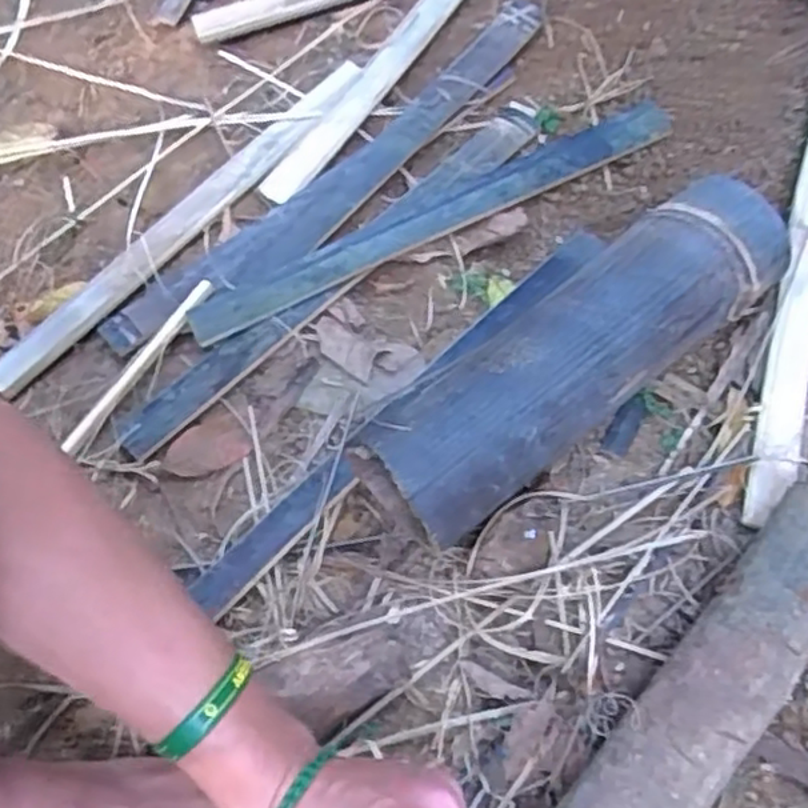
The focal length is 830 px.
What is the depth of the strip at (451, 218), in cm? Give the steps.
Edge pixels: (192, 328), (665, 112)
Actual size ≈ 39.6 cm
Size in the image = √((665 − 192)² + (328 − 112)²) = 520 px
Distance from the camera = focal length × actual size / size in the image = 830 × 39.6 / 520 = 63.2 cm
